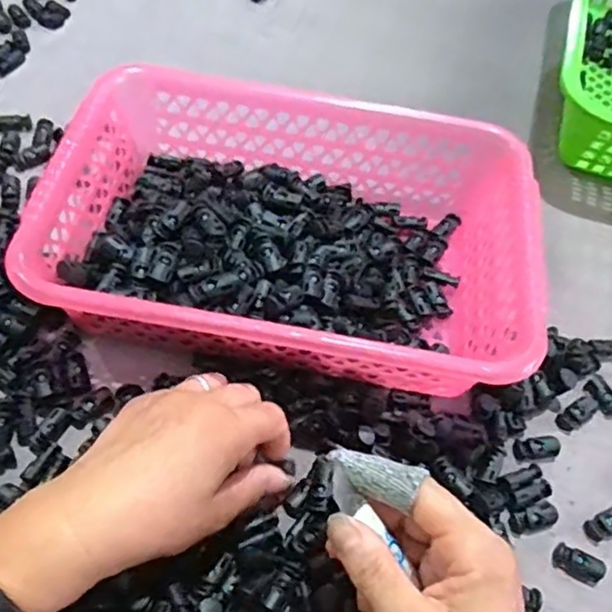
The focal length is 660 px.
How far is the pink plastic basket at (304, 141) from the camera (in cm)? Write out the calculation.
Opposite edges: (21, 209), (546, 304)
Real size: about 36.2 cm
Size in pixels = sqrt((546 - 21)^2 + (304 - 209)^2) = 534 px
Distance from the camera = focal length * real size / size in pixels = 660 * 36.2 / 534 = 44.7 cm
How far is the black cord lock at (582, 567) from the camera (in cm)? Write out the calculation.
Opposite edges: (552, 551), (604, 577)
Real size: about 3.4 cm
Size in pixels = sqrt((604 - 552)^2 + (577 - 551)^2) = 58 px
Distance from the camera = focal length * real size / size in pixels = 660 * 3.4 / 58 = 38.7 cm
